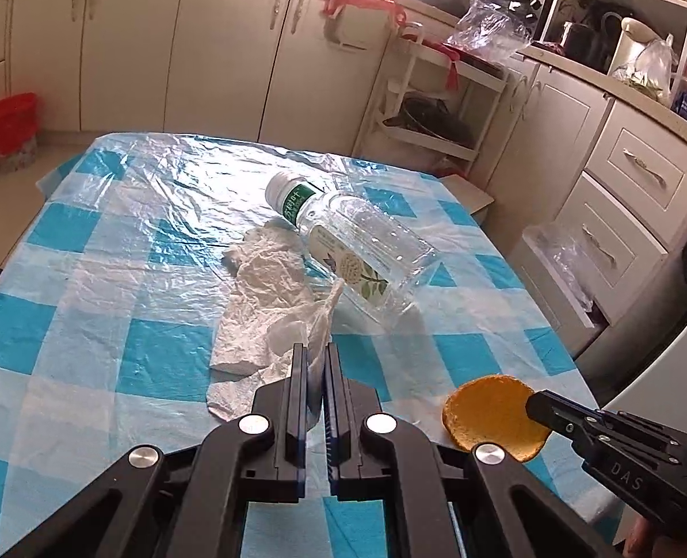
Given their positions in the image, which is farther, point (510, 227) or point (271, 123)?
point (271, 123)

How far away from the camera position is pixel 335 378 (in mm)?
100

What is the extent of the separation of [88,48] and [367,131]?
1.083 meters

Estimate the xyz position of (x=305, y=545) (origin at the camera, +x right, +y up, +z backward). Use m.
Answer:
(-0.015, -0.128, -0.134)

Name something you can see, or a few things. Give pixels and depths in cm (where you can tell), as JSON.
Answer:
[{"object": "blue-and-white checked table", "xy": [92, 351], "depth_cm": 16.8}, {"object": "red bin", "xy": [9, 121]}, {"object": "peel", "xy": [484, 420], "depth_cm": 19.5}, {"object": "clear plastic bottle", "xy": [358, 248]}, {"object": "crumpled white paper", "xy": [259, 310], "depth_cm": 23.4}]

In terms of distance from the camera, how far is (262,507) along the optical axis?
0.470ft

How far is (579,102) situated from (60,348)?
3.623ft

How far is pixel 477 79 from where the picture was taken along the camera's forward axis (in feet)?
3.044

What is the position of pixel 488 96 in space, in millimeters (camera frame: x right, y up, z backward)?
(525, 631, -1058)

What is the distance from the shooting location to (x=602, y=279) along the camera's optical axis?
67.3 centimetres

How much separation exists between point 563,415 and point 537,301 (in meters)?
0.695

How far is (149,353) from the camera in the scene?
0.604 feet

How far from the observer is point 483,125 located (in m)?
1.102

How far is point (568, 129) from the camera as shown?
760 mm

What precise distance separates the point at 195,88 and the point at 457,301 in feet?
3.814

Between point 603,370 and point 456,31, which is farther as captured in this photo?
point 456,31

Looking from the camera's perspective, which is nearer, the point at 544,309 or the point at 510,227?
the point at 544,309

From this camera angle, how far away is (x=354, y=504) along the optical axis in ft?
0.517
